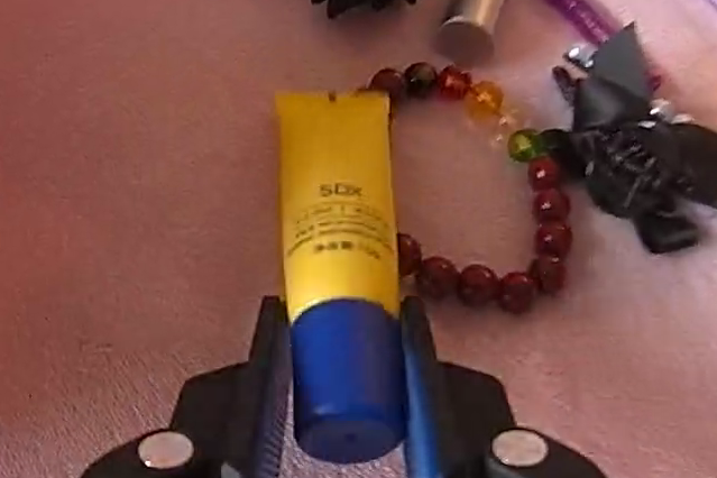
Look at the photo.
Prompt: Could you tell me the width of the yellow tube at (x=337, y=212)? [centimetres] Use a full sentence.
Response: For the yellow tube at (x=337, y=212), the width is 2 cm.

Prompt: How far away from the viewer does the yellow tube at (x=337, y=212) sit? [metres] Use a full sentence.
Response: The distance between the lens and the yellow tube at (x=337, y=212) is 0.13 m.

